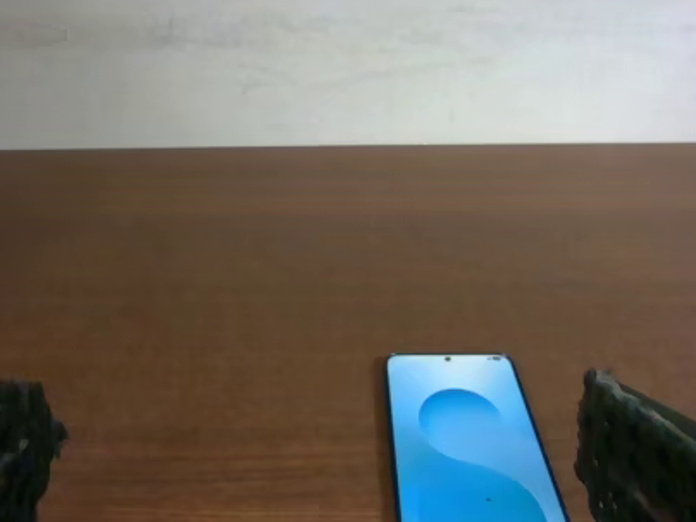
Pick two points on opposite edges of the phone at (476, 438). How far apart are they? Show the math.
True size ≈ 7.4 cm
Endpoints: (391, 438), (538, 438)
Size in pixels = 538 − 391 = 147 px
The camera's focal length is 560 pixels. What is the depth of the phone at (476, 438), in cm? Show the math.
Distance from the camera = focal length × true size ÷ size in pixels = 560 × 7.4 ÷ 147 = 28.2 cm
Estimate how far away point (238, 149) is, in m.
0.62
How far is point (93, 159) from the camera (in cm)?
60.8
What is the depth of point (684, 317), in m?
0.37
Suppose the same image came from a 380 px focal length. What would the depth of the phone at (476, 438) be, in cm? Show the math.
Distance from the camera = focal length × true size ÷ size in pixels = 380 × 7.4 ÷ 147 = 19.1 cm
